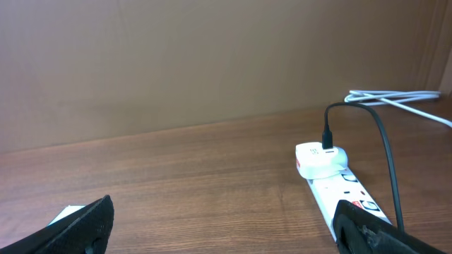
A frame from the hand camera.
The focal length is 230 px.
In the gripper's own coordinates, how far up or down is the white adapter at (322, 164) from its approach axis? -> It's 11cm down in the gripper's frame.
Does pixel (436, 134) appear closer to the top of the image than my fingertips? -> Yes.
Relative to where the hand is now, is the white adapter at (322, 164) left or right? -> Confirmed: right.
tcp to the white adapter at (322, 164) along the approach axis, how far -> Something like 20cm.
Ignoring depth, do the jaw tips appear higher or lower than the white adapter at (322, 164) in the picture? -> The jaw tips are lower in the picture.
